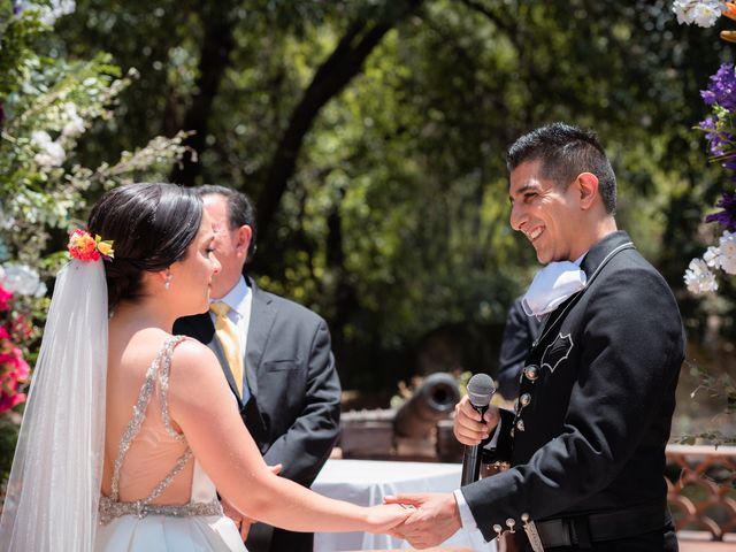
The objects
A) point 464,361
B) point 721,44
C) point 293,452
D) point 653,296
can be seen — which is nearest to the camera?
point 653,296

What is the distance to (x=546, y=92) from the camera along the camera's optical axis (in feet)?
40.3

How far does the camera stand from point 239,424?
9.56ft

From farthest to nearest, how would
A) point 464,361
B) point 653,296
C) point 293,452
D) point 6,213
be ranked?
point 464,361 → point 6,213 → point 293,452 → point 653,296

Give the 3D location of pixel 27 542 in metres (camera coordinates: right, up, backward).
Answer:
(-1.04, -0.81, -3.01)

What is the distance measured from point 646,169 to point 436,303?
392 centimetres

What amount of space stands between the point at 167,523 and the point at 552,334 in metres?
1.29

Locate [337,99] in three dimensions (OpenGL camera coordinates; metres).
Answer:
(-0.48, 2.76, -15.44)

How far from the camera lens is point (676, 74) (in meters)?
10.5

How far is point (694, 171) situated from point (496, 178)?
289cm

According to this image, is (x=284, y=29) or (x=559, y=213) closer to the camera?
(x=559, y=213)

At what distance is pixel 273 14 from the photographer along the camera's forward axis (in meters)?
10.8

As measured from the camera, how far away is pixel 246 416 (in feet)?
13.5

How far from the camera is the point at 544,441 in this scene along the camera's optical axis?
2.92 m

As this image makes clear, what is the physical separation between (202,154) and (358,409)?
362cm

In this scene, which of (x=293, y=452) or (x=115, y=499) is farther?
(x=293, y=452)

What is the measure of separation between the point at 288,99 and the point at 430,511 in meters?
11.0

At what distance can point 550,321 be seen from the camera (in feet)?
10.2

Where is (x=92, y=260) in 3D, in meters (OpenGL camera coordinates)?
(-0.84, 0.05, -3.00)

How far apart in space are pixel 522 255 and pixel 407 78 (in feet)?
11.8

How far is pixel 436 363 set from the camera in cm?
1481

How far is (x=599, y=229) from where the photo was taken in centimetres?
312

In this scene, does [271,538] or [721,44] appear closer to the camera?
[271,538]
